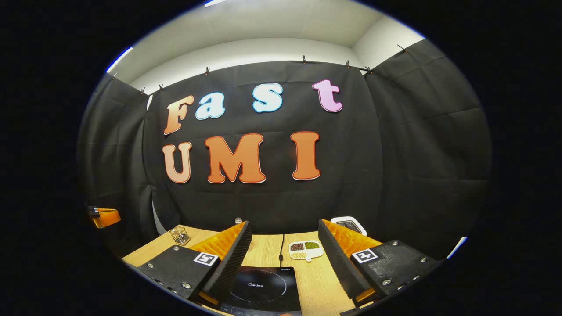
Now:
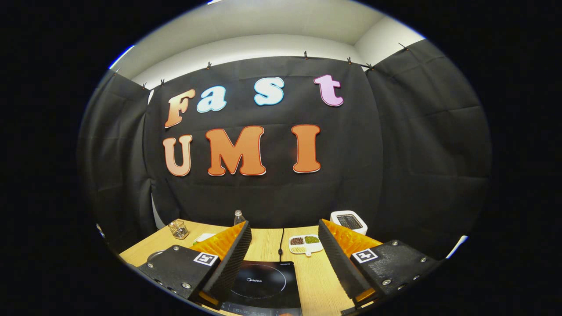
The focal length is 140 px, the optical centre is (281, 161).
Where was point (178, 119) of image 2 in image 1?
[177, 126]
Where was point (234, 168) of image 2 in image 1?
[234, 176]
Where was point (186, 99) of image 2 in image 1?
[185, 105]
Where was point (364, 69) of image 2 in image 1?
[363, 73]
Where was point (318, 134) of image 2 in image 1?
[317, 141]
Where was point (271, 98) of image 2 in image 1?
[269, 105]
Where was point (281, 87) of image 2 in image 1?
[279, 94]
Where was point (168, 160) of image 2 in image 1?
[168, 167]
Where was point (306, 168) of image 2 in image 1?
[306, 175]
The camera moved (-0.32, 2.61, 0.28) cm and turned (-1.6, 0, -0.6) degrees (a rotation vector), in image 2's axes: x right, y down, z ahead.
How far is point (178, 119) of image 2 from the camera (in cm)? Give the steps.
Same point in image 1: (177, 126)
Lens distortion: too large to triangulate
Estimated depth ≈ 75.5 cm
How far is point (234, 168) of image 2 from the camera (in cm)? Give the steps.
Same point in image 1: (234, 176)
Lens distortion: small
Without the rotation = (234, 176) rotated by (1.6, 0, 0.6) degrees = (234, 172)
Disparity in y = 172 - 168 = 4 px, too small to triangulate
Estimated depth ≈ 76.4 cm
